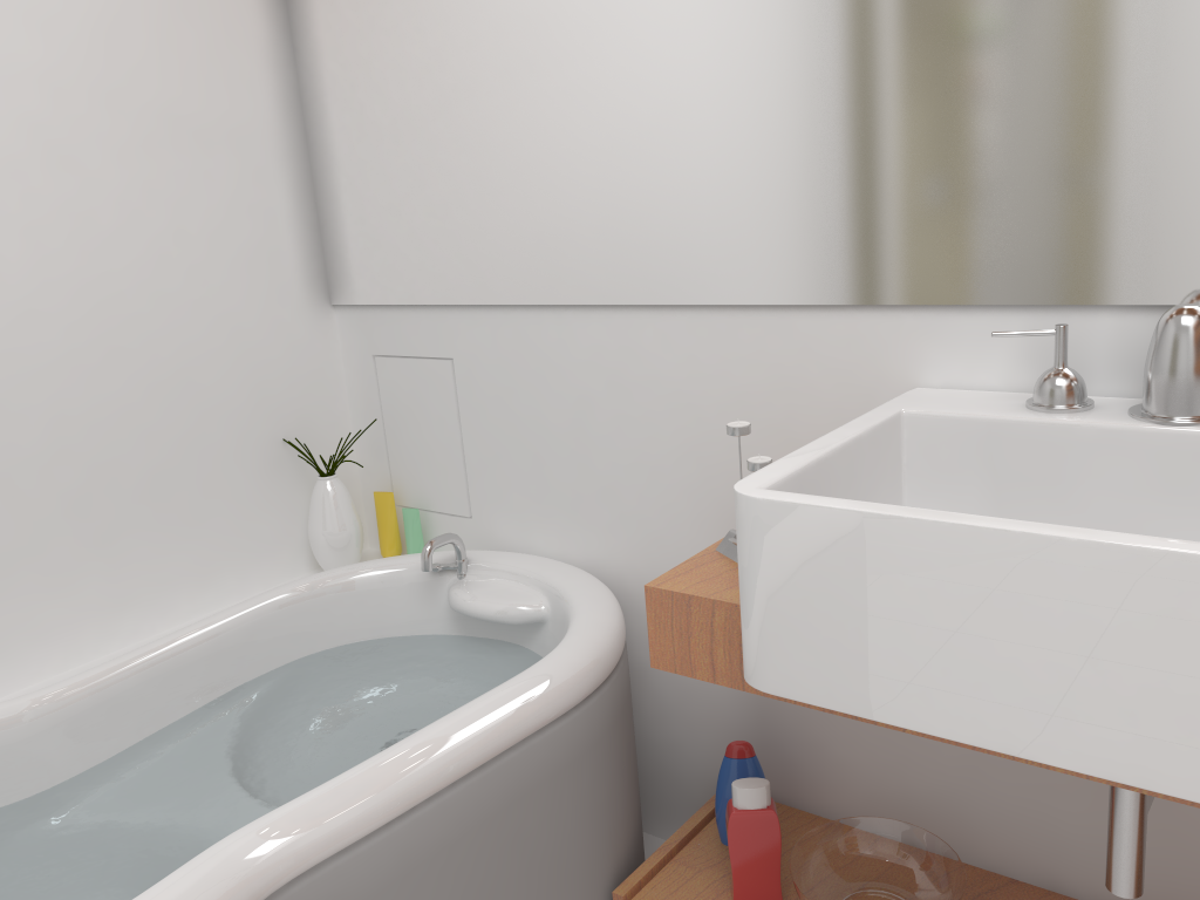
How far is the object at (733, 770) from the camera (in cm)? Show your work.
Endpoints: (752, 745), (720, 840)
Physical span: about 16.4 cm
Span in the image = sqrt((752 - 720)^2 + (840 - 745)^2) = 100 px
Focal length: about 1040 px
Depth = focal length * physical span / span in the image = 1040 * 16.4 / 100 = 170.6 cm
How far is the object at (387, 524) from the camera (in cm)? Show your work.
Endpoints: (383, 491), (391, 556)
Physical span: about 14.3 cm
Span in the image = sqrt((391 - 383)^2 + (556 - 491)^2) = 65 px
Depth = focal length * physical span / span in the image = 1040 * 14.3 / 65 = 228.8 cm
